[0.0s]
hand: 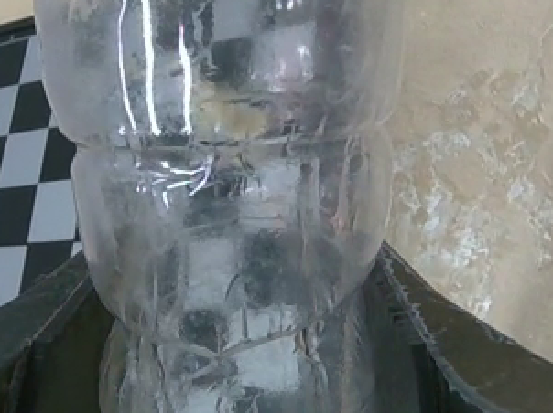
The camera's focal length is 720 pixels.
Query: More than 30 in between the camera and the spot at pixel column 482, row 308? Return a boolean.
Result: False
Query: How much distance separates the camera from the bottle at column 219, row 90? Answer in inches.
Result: 3.4 in.
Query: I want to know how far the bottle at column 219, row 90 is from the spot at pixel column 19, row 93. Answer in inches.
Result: 16.0 in.
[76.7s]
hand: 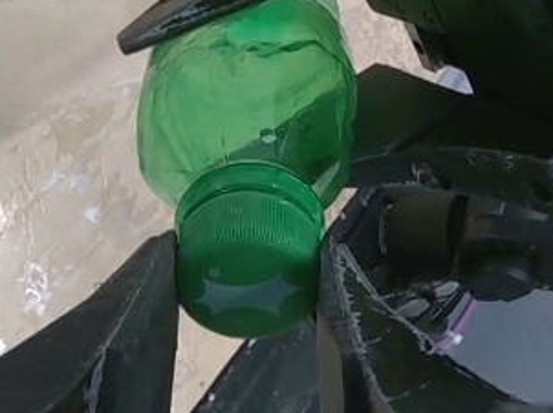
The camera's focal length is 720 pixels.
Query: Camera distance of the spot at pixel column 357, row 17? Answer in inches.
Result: 20.8 in.
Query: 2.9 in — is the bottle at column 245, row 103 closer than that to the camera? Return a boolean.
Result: False
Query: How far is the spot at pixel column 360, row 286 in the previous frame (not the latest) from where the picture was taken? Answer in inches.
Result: 4.3 in.
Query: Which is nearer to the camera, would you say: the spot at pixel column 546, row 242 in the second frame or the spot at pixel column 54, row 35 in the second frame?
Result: The spot at pixel column 54, row 35 in the second frame.
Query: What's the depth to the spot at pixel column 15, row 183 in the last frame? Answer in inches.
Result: 13.1 in.
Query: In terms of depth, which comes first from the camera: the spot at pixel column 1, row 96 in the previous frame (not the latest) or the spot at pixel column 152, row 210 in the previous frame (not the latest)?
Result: The spot at pixel column 152, row 210 in the previous frame (not the latest).
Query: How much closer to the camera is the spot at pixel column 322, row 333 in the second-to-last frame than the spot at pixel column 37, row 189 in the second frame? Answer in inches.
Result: 9.4 in.
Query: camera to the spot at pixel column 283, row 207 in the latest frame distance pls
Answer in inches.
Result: 5.6 in.
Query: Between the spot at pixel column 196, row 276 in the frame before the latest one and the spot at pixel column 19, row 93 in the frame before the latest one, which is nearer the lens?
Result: The spot at pixel column 196, row 276 in the frame before the latest one.
